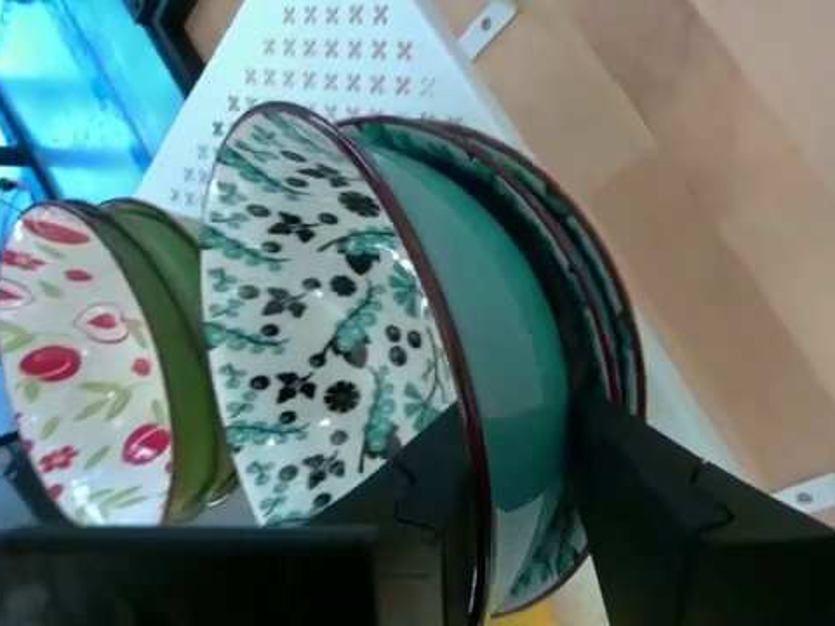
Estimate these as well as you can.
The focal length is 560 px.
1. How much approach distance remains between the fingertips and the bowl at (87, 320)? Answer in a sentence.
Ignoring sideways offset, the bowl at (87, 320) is ahead of the fingertips along the gripper's axis by 9.2 centimeters.
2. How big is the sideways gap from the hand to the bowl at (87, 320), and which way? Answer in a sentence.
Taken left-right from the claw, the bowl at (87, 320) is located 15.3 centimeters to the left.
